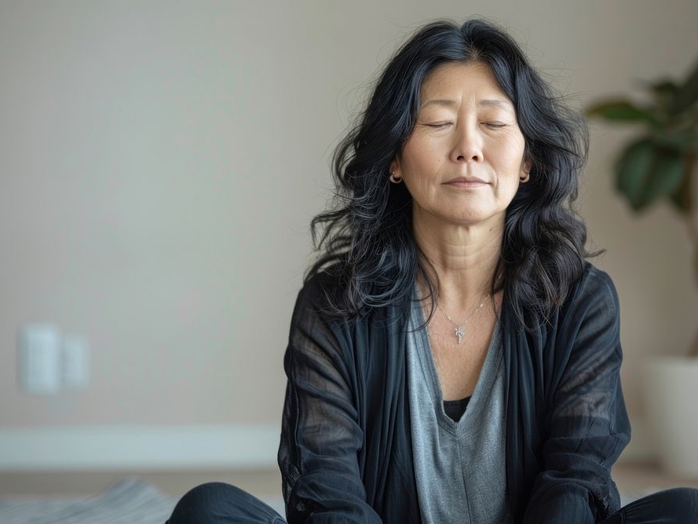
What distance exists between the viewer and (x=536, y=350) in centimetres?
161

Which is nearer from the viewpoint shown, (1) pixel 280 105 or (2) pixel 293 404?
(2) pixel 293 404

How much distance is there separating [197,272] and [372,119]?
2.19 meters

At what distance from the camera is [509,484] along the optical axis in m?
1.58

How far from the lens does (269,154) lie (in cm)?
371

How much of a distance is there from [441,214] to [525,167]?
0.65 feet

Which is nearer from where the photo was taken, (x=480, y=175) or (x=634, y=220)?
(x=480, y=175)

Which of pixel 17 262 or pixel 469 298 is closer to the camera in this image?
pixel 469 298

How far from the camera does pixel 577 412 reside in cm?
155

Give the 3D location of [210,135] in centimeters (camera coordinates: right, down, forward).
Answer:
(-53, -49, 372)

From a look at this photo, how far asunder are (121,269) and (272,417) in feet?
2.67

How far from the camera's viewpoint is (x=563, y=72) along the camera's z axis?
12.0 feet

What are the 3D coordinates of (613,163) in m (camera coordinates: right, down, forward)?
(0.98, -0.37, 3.56)

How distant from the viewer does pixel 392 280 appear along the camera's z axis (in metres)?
1.70

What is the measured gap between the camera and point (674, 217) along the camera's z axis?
11.9 ft

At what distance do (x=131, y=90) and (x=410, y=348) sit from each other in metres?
2.42

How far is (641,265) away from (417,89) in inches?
88.5

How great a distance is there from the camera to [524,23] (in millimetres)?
3634

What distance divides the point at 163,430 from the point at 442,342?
2.28 metres

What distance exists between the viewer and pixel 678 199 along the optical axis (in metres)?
3.42

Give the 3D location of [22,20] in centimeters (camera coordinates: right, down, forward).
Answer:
(-126, -93, 373)
